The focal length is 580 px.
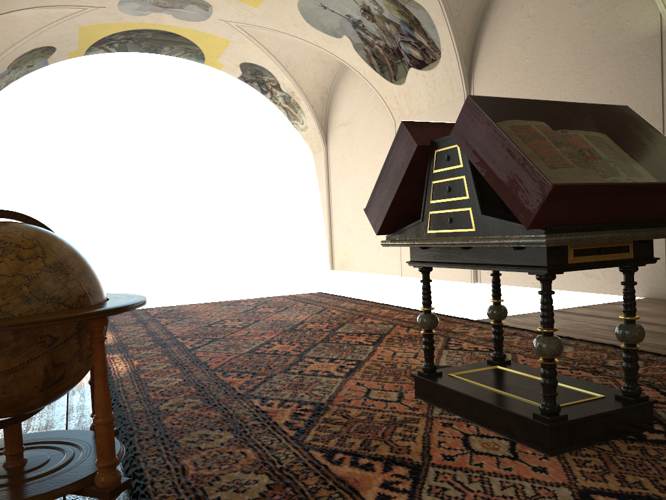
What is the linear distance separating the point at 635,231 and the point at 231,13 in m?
14.7

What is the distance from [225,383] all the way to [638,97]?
794 centimetres

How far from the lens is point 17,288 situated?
236cm

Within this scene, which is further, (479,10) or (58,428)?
(479,10)

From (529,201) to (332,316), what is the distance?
6.06m

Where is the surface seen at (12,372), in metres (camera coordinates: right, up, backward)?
(-1.31, -0.45, -2.36)

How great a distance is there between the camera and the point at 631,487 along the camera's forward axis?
2.65 meters

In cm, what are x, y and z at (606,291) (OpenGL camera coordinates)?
(467, -51, -985)

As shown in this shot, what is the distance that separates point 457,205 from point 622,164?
90cm

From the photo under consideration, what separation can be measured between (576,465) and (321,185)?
18.0m

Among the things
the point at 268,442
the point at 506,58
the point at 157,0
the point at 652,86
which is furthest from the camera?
the point at 157,0

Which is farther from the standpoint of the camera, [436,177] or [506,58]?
[506,58]

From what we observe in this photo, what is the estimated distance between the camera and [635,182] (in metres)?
2.85

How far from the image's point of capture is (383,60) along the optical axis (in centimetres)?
1450

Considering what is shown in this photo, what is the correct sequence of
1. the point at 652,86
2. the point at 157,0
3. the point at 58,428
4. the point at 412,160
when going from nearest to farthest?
the point at 412,160 < the point at 58,428 < the point at 652,86 < the point at 157,0

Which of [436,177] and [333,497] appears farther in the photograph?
[436,177]

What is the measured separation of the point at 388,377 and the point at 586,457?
6.71 ft

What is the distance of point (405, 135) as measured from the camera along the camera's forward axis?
3.74 meters

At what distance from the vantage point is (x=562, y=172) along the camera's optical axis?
9.02 ft

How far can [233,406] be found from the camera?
4.24 metres

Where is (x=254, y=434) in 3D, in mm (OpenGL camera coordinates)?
(-489, -1078, -3597)

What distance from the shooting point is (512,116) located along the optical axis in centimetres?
308

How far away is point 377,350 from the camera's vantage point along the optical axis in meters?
5.99
